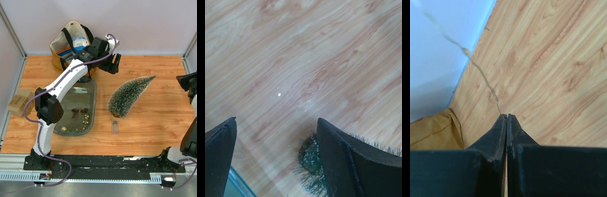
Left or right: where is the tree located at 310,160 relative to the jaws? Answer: right
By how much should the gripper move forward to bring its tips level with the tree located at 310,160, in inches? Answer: 2.1
